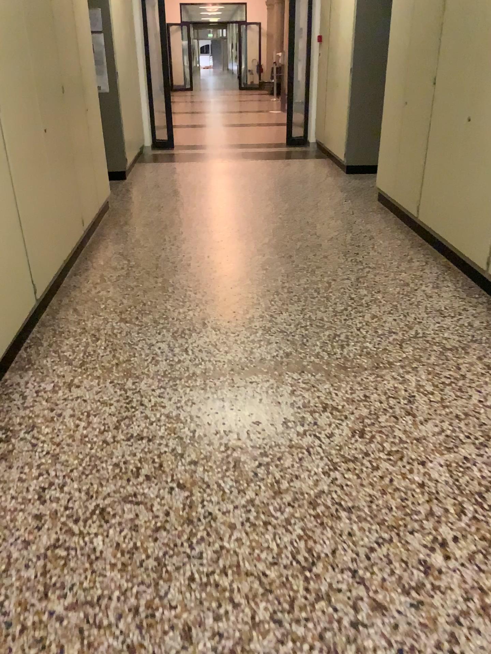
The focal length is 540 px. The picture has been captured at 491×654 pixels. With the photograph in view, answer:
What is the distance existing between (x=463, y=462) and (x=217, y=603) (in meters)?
1.03

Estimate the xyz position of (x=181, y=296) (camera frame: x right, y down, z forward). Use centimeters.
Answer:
(-39, -15, 338)

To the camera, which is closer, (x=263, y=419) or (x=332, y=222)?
(x=263, y=419)

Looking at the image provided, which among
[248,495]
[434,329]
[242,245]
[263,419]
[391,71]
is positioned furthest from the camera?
[391,71]

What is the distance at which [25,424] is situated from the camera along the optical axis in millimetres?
2229

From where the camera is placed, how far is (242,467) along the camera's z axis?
1.99 meters

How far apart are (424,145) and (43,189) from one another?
2.75m

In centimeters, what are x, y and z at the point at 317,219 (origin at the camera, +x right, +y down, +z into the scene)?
(64, -88, 477)

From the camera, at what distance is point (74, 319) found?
122 inches

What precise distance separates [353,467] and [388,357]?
84 cm

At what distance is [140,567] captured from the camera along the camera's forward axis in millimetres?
1602

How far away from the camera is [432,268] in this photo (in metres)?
3.74

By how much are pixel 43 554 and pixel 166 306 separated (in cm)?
180

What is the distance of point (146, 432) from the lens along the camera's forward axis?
7.15 feet

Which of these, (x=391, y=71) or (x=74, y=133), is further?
(x=391, y=71)

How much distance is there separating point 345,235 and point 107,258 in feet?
6.17

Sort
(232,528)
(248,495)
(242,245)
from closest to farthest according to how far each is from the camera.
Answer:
(232,528)
(248,495)
(242,245)

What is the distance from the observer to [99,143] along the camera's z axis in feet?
15.2

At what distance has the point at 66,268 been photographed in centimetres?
360

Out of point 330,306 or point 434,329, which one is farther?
point 330,306

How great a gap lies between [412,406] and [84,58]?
358cm

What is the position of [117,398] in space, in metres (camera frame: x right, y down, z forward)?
(-0.56, 0.35, 2.39)

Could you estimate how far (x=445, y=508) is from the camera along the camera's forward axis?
1.79 metres
